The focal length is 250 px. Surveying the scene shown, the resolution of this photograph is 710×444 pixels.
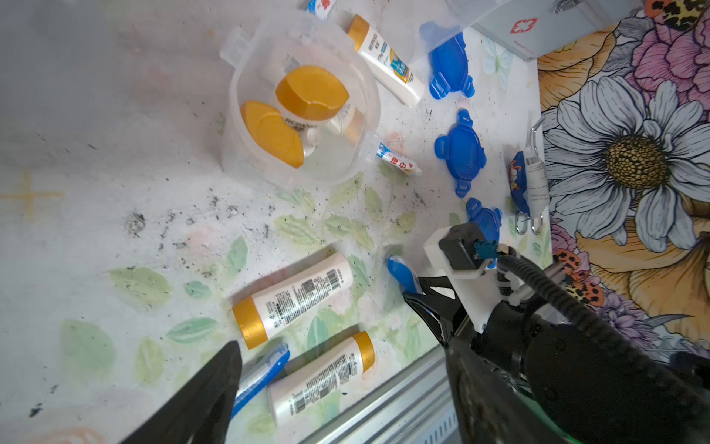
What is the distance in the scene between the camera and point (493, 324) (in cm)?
22.2

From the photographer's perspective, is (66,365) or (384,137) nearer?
(66,365)

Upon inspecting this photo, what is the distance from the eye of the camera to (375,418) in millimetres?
306

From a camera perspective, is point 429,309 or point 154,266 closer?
point 154,266

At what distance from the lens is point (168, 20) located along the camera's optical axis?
203mm

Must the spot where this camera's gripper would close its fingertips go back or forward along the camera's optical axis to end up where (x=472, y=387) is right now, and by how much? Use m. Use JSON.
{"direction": "back", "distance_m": 0.017}

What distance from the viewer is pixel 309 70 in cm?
14.3

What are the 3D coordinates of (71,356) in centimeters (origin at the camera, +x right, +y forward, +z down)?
(-19.2, 17.3, 9.2)

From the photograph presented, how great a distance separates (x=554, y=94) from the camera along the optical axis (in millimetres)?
568

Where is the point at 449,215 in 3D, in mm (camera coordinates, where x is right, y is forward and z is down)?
(156, 380, 0)

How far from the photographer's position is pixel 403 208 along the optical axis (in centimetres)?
33.2

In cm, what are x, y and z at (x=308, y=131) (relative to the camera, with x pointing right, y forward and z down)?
(-2.4, 15.7, -4.9)

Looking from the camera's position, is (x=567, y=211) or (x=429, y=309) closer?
(x=429, y=309)

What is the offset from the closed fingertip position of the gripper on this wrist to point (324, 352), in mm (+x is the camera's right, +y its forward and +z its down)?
(-25, 177, 90)

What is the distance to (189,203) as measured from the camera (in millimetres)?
209

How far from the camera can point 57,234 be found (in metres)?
0.170

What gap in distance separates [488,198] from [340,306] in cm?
32.4

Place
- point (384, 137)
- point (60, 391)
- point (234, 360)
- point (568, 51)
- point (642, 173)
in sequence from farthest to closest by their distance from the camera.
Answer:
point (568, 51) → point (642, 173) → point (384, 137) → point (60, 391) → point (234, 360)

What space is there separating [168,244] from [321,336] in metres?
0.169

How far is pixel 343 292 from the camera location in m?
0.284

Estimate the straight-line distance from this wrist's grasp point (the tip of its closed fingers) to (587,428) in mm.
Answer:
151

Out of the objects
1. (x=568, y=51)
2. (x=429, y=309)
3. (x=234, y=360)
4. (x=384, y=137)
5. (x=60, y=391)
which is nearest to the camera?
(x=234, y=360)

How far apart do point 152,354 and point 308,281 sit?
0.131 m

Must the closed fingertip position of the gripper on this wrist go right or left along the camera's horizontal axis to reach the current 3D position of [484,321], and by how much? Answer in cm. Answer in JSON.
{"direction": "right", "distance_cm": 12.5}

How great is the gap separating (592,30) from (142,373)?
2.432ft

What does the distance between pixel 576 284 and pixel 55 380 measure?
34.03 inches

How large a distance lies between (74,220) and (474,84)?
20.36 inches
